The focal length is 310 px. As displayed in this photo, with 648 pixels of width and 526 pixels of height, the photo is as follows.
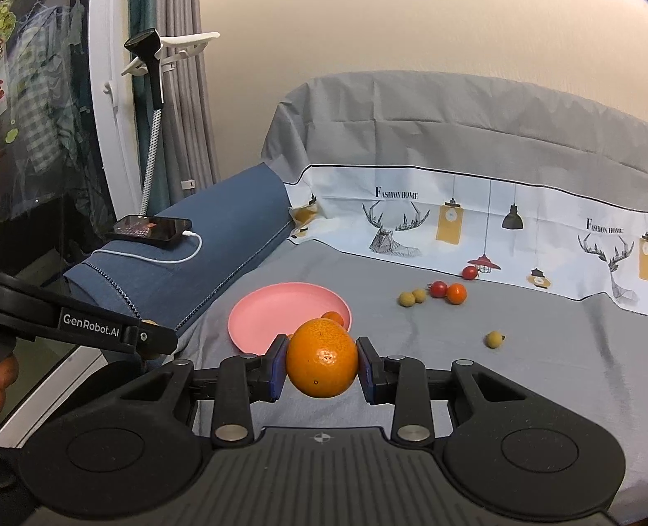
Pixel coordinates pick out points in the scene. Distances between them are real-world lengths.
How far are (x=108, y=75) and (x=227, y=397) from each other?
1312mm

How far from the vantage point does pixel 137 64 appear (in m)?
0.684

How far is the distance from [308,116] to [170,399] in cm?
84.4

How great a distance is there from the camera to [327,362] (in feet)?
0.382

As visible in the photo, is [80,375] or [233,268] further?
[80,375]

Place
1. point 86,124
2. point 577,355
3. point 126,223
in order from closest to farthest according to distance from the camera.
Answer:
1. point 577,355
2. point 126,223
3. point 86,124

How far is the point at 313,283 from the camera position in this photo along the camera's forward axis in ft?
1.990

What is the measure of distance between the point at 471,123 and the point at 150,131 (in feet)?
3.193

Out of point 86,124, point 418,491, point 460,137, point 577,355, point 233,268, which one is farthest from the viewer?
point 86,124

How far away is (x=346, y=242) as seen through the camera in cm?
75.0

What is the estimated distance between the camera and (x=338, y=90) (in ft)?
2.471

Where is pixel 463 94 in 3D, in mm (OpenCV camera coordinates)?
(355, -432, 648)

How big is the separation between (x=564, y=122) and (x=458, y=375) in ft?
2.832

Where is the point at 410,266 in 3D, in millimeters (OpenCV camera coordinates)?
(187, 8, 651)

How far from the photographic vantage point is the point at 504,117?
0.626 metres

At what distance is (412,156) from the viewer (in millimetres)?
735

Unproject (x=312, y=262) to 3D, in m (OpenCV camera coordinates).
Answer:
(-0.025, -0.001, 0.669)

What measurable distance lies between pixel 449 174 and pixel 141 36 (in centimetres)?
91.6

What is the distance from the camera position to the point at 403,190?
0.764 metres

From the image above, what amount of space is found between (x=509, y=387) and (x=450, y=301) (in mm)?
499

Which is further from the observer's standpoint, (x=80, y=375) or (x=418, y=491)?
(x=80, y=375)

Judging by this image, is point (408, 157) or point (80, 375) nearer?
point (408, 157)

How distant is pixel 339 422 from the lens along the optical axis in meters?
0.343
